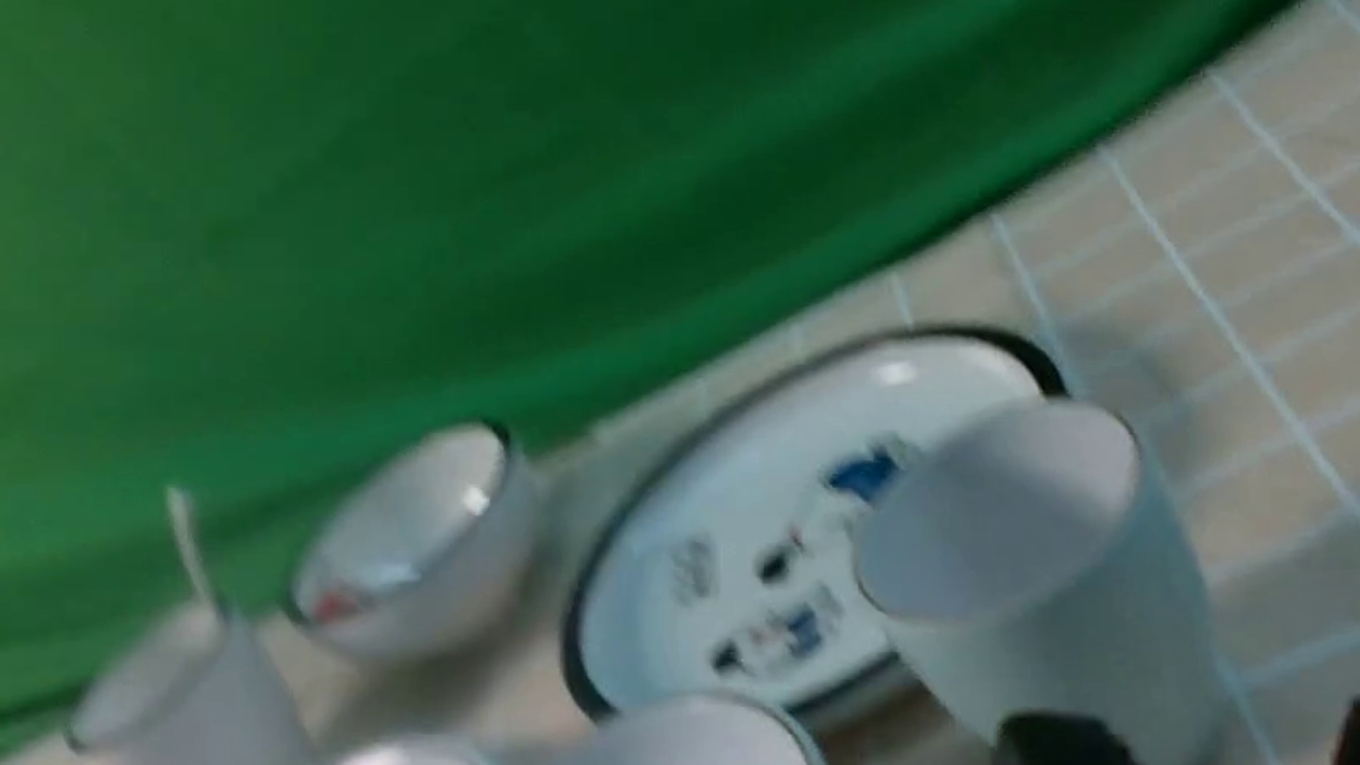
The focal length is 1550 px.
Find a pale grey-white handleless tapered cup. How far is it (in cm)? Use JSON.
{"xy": [1081, 642], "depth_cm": 34.1}
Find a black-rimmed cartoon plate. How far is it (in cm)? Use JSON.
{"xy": [716, 608], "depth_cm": 53.5}
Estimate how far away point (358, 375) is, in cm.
72.2
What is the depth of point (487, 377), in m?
0.721
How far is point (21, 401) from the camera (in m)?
0.737
